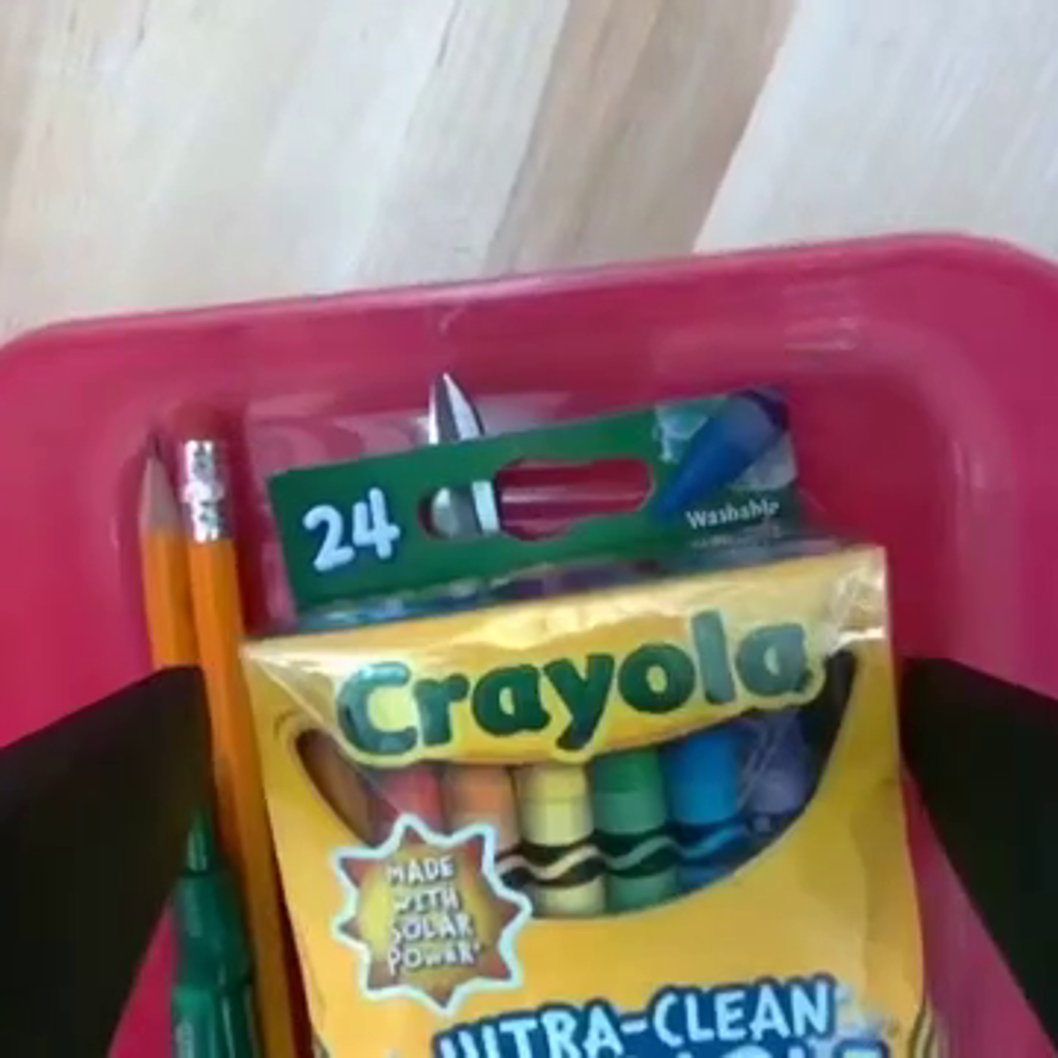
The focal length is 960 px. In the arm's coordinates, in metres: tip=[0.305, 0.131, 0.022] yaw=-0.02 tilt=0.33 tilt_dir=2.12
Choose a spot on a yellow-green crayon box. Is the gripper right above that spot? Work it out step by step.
Yellow-green crayon box: pixel (580, 774)
Spot straight below the gripper: (549, 705)
Offset right in the picture: about 0.004 m
Offset up in the picture: about -0.005 m
Picture right, in the arm's axes = (cos(yaw), sin(yaw)) = (cos(-0.02), sin(-0.02)) = (1.000, -0.020)
Picture up, in the arm's axes = (-sin(yaw), cos(yaw)) = (0.020, 1.000)
Move = offset right * picture right + offset up * picture up = 0.004 * (1.000, -0.020) + (-0.005) * (0.020, 1.000) = (0.004, -0.005) m
Goal = tip + move = (0.305, 0.131) + (0.004, -0.005) = (0.309, 0.126) m
Length of the move = sqrt(0.004^2 + (-0.005)^2) = 0.006 m
Lined up (within 0.02 m)? 0.006 < 0.02, so yes
